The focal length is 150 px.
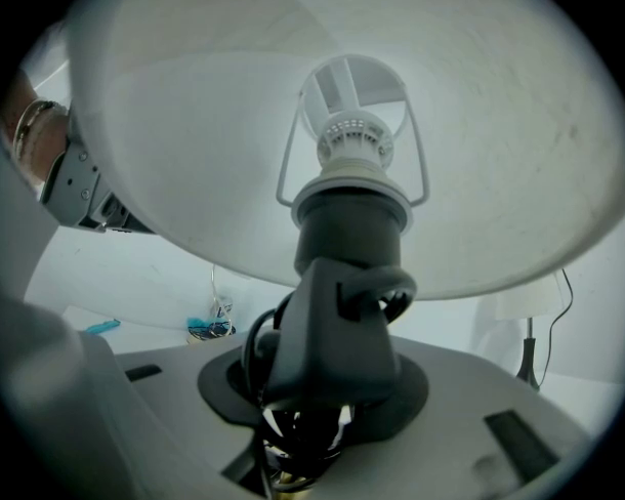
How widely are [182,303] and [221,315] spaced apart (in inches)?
6.05

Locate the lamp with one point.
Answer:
(342, 297)

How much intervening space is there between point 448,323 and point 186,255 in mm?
891

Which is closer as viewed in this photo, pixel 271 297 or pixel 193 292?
pixel 193 292

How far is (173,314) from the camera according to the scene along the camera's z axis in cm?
40.7

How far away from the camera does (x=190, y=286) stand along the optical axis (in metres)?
0.475

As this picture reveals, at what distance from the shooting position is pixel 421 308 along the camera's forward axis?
1.307 feet

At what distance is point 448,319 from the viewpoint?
13.88 inches

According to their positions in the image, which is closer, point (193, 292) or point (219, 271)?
point (193, 292)

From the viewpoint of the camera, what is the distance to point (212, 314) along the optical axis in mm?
538

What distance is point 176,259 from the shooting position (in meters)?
0.433

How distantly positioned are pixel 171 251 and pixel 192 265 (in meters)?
0.093

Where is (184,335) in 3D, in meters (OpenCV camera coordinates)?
(-0.425, 0.284, 0.388)

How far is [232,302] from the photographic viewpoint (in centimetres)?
59.0

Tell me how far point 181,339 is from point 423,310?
2.457ft

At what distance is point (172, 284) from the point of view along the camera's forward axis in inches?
16.39

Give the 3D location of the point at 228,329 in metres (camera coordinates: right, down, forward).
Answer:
(-0.283, 0.268, 0.452)
